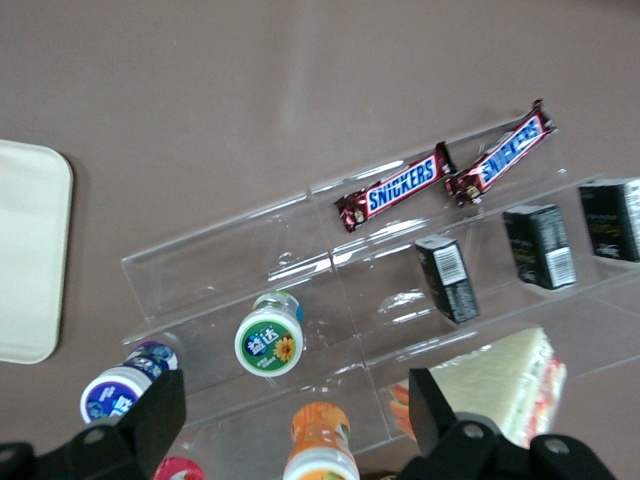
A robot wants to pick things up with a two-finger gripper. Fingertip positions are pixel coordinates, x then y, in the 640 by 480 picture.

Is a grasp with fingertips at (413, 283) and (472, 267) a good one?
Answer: Yes

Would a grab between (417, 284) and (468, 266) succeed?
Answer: Yes

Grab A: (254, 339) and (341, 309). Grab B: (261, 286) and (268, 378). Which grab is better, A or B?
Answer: B

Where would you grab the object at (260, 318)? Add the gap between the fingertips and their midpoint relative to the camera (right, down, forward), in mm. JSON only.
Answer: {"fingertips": [[231, 318], [313, 346]], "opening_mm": 77, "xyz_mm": [-46, 81, 341]}

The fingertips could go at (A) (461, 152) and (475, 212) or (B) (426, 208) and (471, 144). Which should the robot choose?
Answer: A

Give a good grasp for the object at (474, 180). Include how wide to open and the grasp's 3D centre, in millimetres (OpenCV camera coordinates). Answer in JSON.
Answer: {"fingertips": [[429, 140], [458, 212]], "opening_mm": 90, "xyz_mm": [139, -74, 448]}

